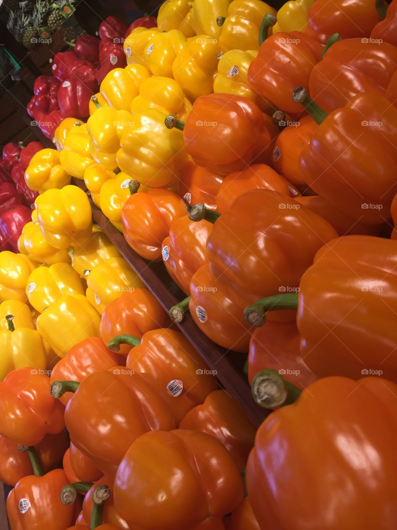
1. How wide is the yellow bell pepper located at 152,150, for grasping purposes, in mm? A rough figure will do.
around 89mm
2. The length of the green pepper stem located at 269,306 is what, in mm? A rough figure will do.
around 38mm
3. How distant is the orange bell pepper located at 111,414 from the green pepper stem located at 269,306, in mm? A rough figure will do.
around 166mm
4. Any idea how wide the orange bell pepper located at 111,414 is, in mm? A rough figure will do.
around 84mm
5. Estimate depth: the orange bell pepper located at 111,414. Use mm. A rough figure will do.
around 457mm
